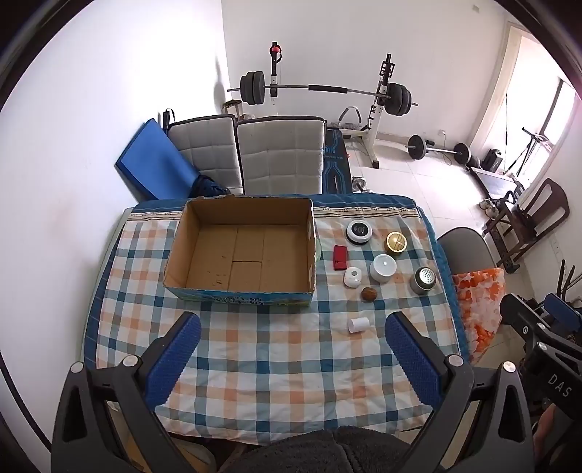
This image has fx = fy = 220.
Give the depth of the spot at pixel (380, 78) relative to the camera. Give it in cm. 162
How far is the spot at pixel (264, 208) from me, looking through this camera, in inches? 23
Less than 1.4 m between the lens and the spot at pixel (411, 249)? Yes.
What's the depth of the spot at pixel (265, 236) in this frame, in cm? 61
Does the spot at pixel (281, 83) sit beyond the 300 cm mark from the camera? No.
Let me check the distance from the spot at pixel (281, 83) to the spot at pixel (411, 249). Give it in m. 1.98
